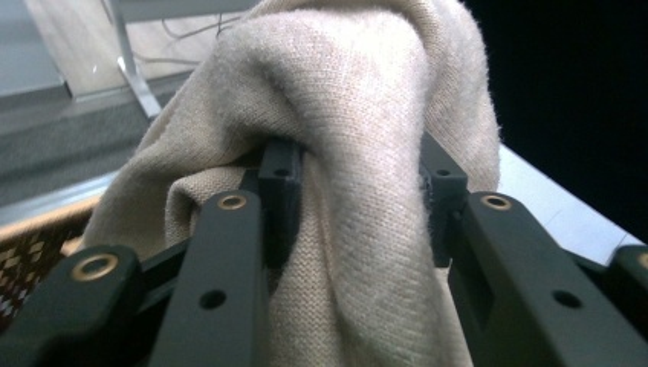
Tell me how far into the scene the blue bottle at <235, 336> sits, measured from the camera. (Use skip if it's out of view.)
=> skip
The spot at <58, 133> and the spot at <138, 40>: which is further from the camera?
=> the spot at <138, 40>
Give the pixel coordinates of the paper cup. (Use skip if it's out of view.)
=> skip
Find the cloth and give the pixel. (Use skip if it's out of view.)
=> <359, 153>
